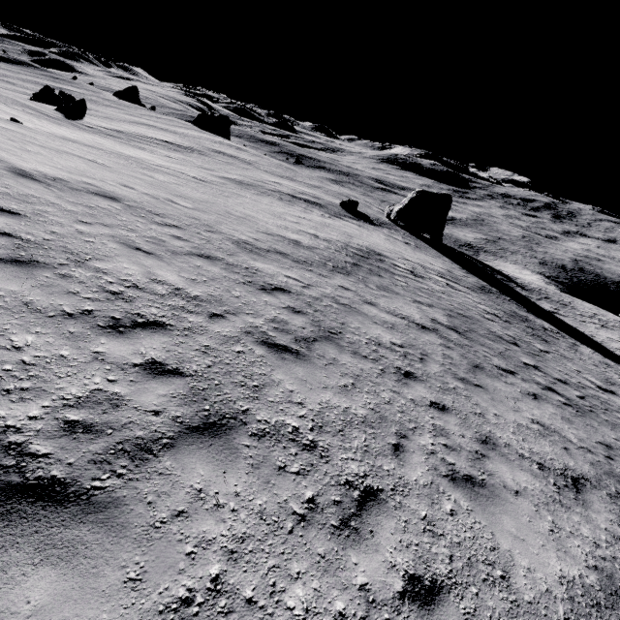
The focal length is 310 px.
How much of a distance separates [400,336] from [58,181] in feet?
36.8

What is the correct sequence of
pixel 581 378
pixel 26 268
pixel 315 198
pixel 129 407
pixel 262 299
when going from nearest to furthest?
1. pixel 129 407
2. pixel 26 268
3. pixel 262 299
4. pixel 581 378
5. pixel 315 198

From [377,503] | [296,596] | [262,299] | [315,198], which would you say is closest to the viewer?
[296,596]

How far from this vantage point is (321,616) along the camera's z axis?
2.81m

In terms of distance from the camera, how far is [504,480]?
5871 millimetres

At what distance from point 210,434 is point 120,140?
35859 millimetres

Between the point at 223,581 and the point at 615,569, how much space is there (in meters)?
6.59

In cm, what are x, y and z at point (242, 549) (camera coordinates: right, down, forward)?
(-64, 229, 296)

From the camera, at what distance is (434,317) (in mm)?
13164

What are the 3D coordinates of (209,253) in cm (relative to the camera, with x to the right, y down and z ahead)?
(-293, -165, 905)

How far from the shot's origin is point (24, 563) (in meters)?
2.21

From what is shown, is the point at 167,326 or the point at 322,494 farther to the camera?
the point at 167,326

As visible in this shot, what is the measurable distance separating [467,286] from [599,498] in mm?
20053

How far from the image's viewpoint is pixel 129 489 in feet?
9.62

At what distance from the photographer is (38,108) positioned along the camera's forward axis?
3044 centimetres

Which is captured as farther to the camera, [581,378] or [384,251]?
[384,251]

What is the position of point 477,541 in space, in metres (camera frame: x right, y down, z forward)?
(2.35, 3.25, 4.36)

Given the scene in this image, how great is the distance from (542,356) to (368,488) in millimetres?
15672

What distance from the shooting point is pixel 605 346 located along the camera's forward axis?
2736cm

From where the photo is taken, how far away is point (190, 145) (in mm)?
43375

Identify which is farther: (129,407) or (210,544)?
(129,407)

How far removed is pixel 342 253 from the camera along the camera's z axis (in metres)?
17.1

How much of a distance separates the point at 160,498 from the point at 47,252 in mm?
4956
